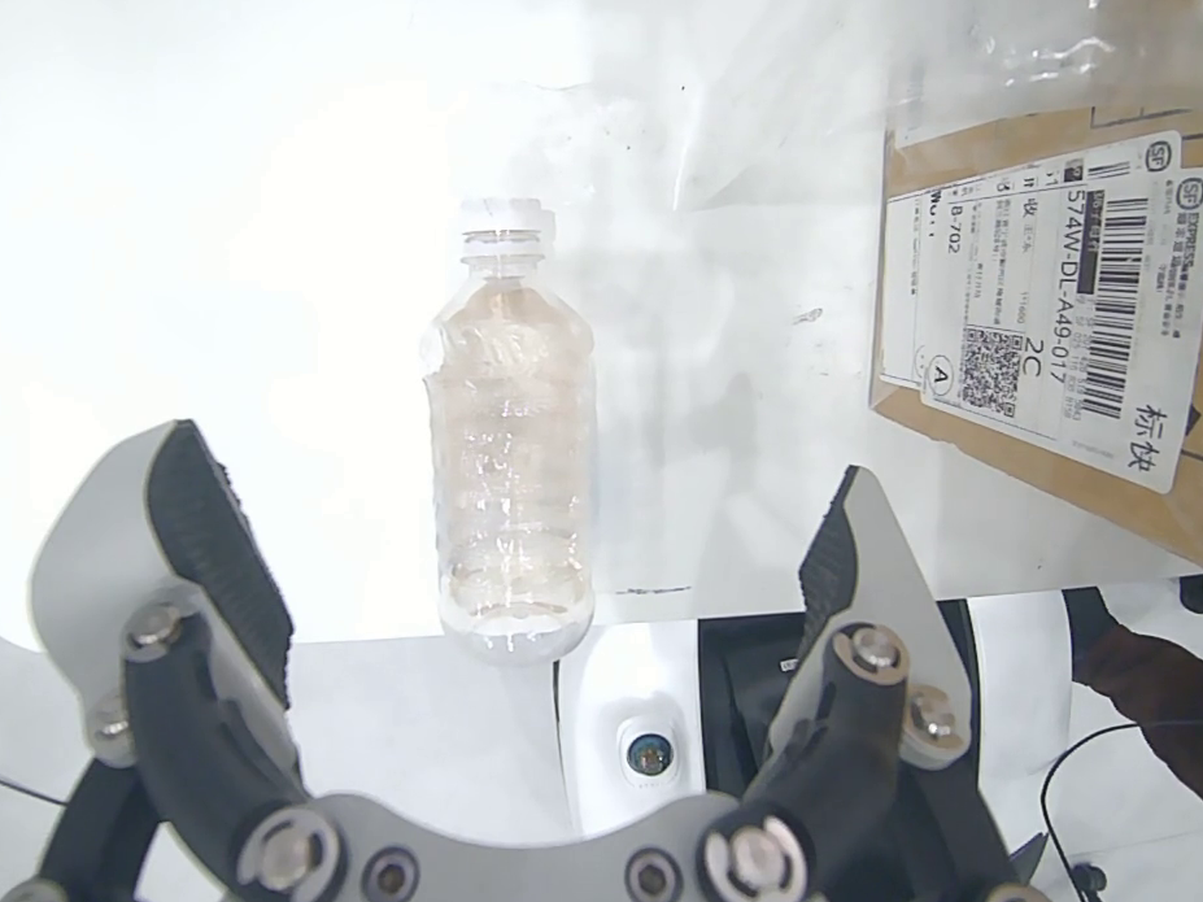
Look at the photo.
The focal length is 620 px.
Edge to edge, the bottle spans 2.6 inches.
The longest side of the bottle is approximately 7.2 inches.
